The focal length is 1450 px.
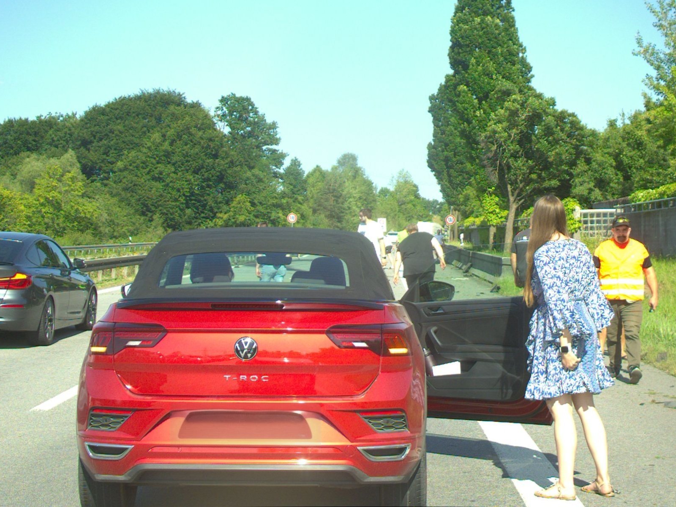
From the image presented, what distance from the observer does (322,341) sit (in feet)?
22.5

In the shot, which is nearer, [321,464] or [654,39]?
[321,464]

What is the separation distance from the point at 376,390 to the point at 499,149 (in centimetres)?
4925

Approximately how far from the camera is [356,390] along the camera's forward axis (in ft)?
22.7

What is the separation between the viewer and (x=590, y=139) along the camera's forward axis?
52.5m

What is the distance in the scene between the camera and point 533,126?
177ft

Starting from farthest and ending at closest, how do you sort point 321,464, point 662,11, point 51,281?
point 662,11
point 51,281
point 321,464

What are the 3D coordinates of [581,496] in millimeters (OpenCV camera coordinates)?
(1352, 1344, 8045)

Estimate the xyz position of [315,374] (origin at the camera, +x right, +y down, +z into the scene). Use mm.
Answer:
(-104, 570, 6862)

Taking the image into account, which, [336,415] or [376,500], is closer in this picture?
[336,415]

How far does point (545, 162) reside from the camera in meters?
53.4

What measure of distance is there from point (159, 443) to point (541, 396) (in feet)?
7.71

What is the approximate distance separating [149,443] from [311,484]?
0.79 meters

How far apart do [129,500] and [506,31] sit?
5799 centimetres

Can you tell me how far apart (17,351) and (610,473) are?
1114 centimetres

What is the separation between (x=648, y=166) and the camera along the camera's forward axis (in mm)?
51500

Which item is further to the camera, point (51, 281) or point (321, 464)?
point (51, 281)

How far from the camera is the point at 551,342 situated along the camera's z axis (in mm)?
8079

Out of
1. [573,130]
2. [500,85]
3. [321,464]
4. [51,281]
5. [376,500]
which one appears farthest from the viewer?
[500,85]

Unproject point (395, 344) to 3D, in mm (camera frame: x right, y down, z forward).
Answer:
(281, 441, 7064)

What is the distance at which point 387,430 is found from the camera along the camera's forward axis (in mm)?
6872

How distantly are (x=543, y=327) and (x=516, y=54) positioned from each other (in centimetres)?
5656

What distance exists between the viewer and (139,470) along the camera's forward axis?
6.88 m
